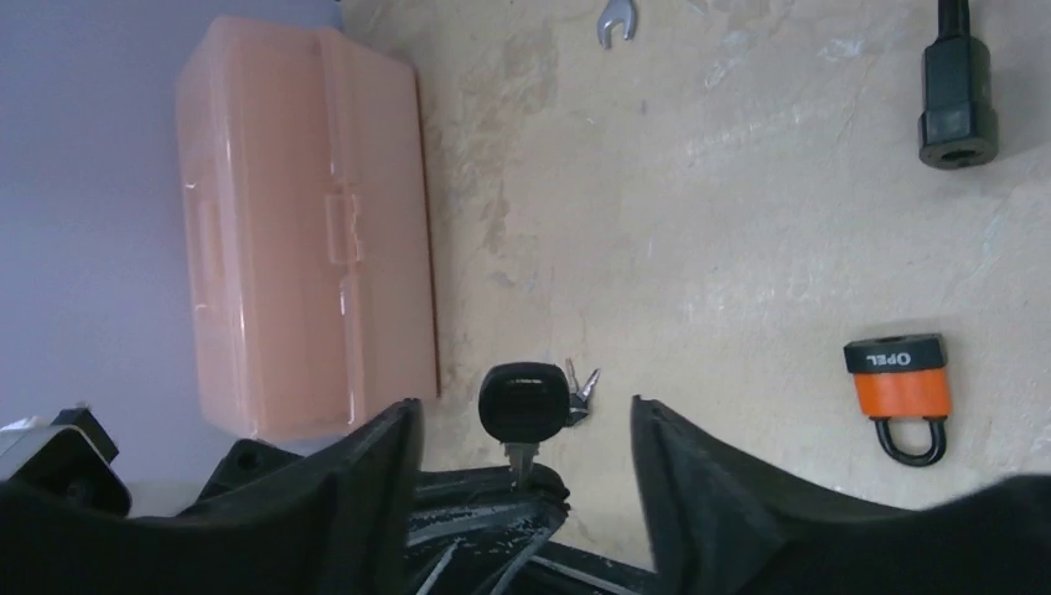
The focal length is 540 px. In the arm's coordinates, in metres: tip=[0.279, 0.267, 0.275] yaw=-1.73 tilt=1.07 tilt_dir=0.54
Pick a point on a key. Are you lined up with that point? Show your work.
Key: at (523, 396)
Going straight down, the gripper lands at: (538, 398)
Error right in the image ≈ -0.004 m
Error up in the image ≈ 0.000 m
Image right, in the arm's axes = (cos(yaw), sin(yaw)) = (cos(-1.73), sin(-1.73)) = (-0.159, -0.987)
Image up, in the arm's axes = (-sin(yaw), cos(yaw)) = (0.987, -0.159)
Move = error right · image right + error up · image up = -0.004 · (-0.159, -0.987) + 0.000 · (0.987, -0.159) = (0.001, 0.004) m
Goal = tip + move = (0.279, 0.267) + (0.001, 0.004) = (0.280, 0.271) m
Length of the move = √(0.001² + 0.004²) = 0.004 m
Lined up (within 0.02 m)? 0.004 < 0.02, so yes
